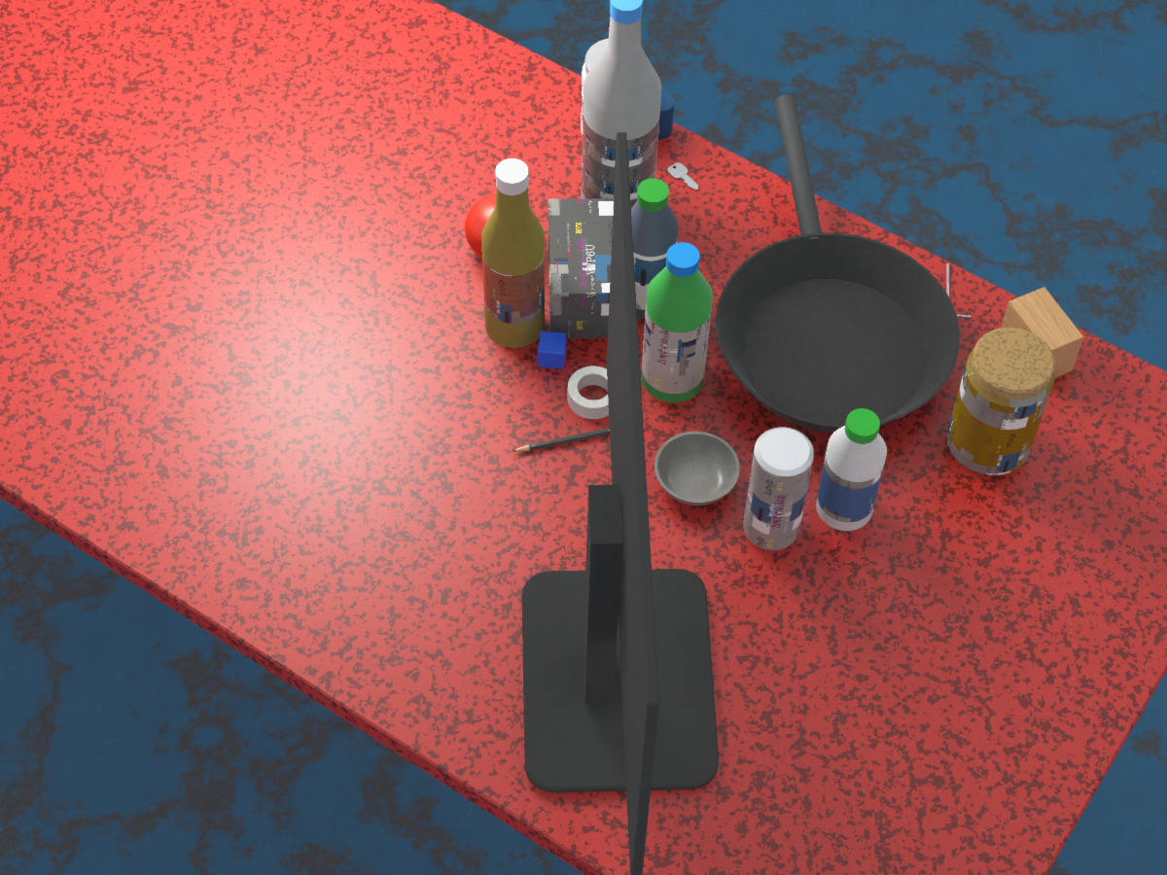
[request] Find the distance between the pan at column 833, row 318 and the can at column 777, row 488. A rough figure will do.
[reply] It's about 1 foot.
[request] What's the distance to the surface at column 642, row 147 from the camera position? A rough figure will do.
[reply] The depth is 7 feet.
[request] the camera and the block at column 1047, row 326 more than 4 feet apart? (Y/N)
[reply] Y
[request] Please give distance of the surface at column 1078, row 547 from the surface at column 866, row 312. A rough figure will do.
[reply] I'd say 1 foot.
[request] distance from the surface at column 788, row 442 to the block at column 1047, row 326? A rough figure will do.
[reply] It comes to 1 foot.
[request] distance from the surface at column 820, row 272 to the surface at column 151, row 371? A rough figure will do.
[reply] About 2 feet apart.
